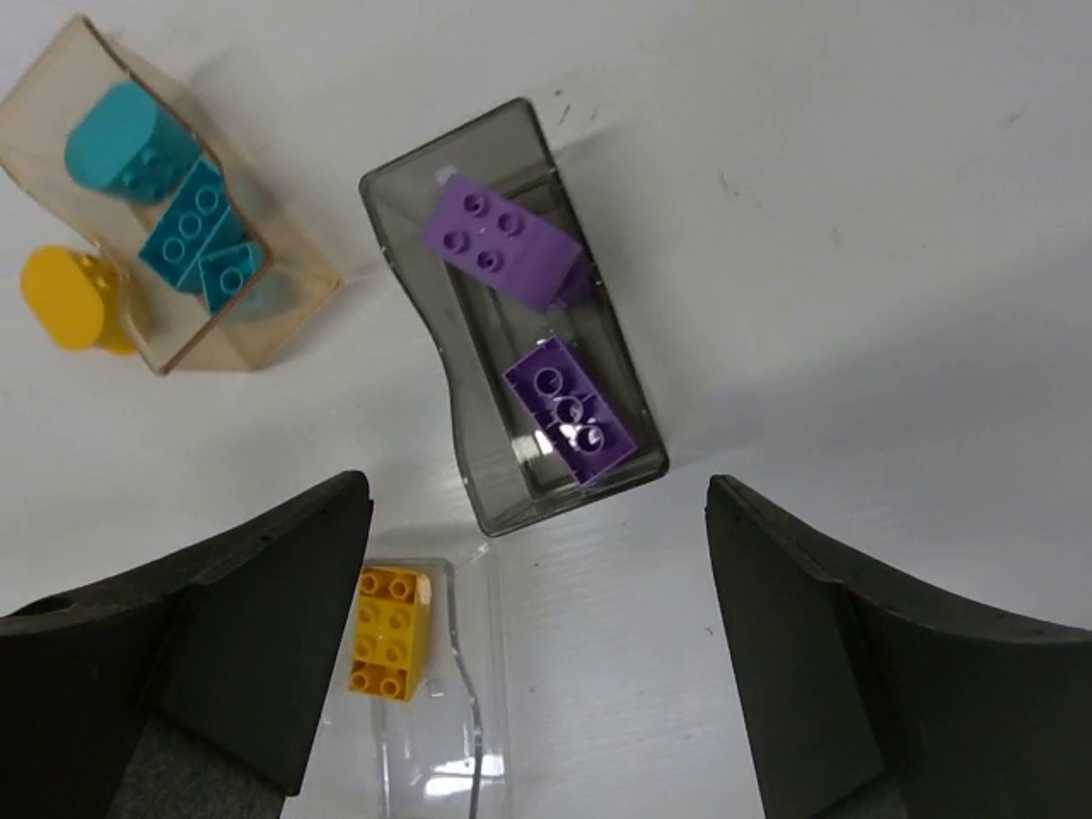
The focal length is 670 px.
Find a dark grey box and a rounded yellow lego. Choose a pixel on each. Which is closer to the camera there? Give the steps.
Dark grey box: pixel (483, 410), depth ≈ 31.1 cm
Rounded yellow lego: pixel (69, 294), depth ≈ 35.1 cm
Comparison: 31.1 < 35.1
Closer: dark grey box
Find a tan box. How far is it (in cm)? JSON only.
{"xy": [273, 290], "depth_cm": 32.9}
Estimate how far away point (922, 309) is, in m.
0.292
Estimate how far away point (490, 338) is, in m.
0.330
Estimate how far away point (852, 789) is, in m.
0.077
